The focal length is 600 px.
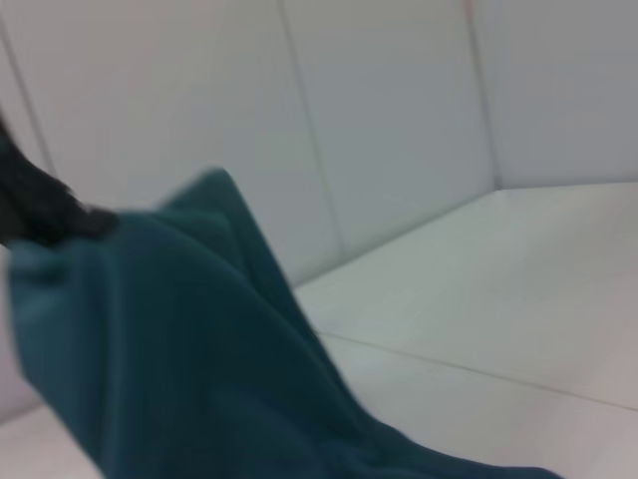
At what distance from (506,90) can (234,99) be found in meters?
0.537

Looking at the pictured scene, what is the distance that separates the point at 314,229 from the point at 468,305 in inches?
14.14

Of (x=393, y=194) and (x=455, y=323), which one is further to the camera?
(x=393, y=194)

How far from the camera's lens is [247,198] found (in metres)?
0.902

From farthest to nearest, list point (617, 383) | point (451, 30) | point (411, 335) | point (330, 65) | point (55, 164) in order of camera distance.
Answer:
point (451, 30) → point (330, 65) → point (55, 164) → point (411, 335) → point (617, 383)

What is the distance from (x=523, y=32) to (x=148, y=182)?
70.6cm

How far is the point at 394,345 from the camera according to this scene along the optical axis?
626 millimetres

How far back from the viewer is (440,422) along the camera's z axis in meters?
0.465

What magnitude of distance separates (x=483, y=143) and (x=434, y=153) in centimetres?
13.2

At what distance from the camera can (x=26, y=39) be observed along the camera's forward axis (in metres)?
0.723

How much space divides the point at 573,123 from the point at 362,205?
0.388 m

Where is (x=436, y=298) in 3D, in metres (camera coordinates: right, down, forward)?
(0.134, 0.068, 0.724)

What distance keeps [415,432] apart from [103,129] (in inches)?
21.87

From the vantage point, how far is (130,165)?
797mm

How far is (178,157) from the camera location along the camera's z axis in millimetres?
838

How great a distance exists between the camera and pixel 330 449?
0.423 metres

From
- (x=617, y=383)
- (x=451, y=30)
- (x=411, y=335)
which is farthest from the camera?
(x=451, y=30)

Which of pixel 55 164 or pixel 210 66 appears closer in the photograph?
pixel 55 164

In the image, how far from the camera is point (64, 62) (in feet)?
2.463

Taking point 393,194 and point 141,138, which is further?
point 393,194

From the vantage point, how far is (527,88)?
3.605 ft

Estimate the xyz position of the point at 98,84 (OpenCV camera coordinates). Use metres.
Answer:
(-0.288, -0.201, 0.775)

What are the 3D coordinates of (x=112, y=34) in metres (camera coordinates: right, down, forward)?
(-0.274, -0.268, 0.786)
